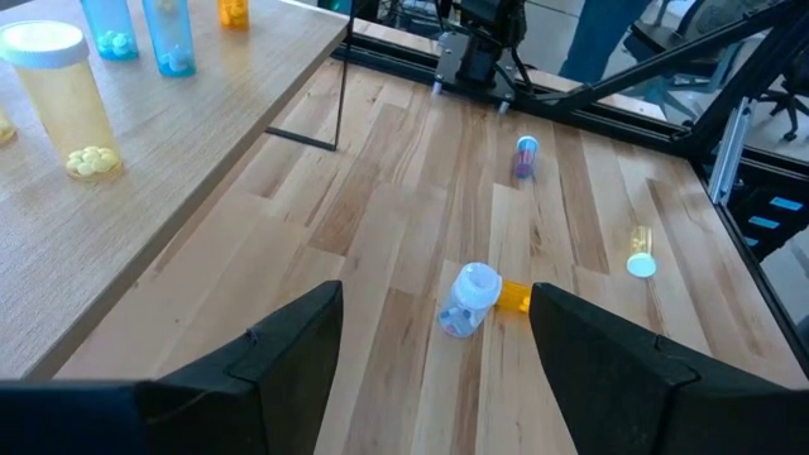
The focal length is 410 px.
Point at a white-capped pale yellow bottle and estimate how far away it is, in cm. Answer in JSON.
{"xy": [43, 44], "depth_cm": 15.0}
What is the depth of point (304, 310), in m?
0.08
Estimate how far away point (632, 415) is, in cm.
6.8
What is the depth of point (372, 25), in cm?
74.2
